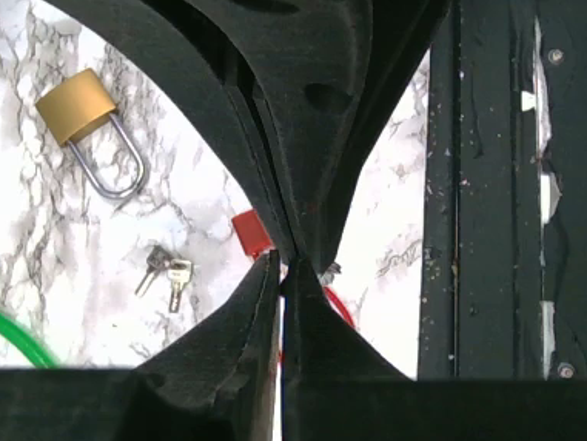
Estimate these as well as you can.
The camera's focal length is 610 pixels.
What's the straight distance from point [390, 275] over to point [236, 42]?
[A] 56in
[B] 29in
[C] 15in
[C] 15in
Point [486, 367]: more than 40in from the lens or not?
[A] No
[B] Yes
[A] No
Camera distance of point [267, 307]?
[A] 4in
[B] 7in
[A] 4in
